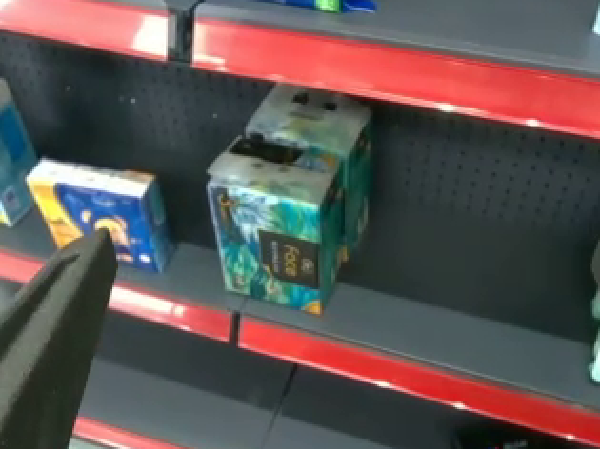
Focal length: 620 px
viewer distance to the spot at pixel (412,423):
102 centimetres
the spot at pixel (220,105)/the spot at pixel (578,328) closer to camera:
The spot at pixel (578,328)
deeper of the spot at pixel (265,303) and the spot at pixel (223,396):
The spot at pixel (223,396)
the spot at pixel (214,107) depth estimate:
92 centimetres
